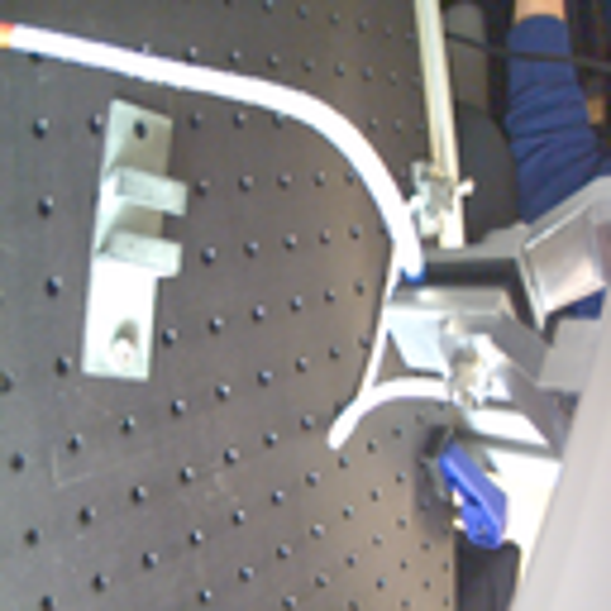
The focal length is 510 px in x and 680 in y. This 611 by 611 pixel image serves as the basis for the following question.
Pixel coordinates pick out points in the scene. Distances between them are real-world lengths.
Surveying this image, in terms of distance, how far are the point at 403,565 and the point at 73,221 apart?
273mm

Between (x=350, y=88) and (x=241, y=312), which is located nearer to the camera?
(x=241, y=312)

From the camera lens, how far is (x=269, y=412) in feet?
0.86

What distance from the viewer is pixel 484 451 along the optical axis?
365mm

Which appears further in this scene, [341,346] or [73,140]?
[341,346]

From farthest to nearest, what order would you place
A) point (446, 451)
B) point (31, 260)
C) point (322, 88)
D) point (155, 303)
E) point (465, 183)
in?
point (465, 183) → point (446, 451) → point (322, 88) → point (155, 303) → point (31, 260)

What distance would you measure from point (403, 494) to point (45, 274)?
0.814ft

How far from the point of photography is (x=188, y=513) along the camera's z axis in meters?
0.23

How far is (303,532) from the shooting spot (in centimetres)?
27.6

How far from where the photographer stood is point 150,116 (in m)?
0.21

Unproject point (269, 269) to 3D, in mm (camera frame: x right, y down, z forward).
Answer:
(-17, -15, 261)

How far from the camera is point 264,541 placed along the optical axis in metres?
0.26

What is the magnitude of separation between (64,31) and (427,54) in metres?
0.26

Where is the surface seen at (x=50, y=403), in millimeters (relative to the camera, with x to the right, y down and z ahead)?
(-103, 29, 189)

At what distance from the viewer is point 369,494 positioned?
1.024 feet

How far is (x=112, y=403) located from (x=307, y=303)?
0.12 metres

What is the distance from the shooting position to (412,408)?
33.8 cm
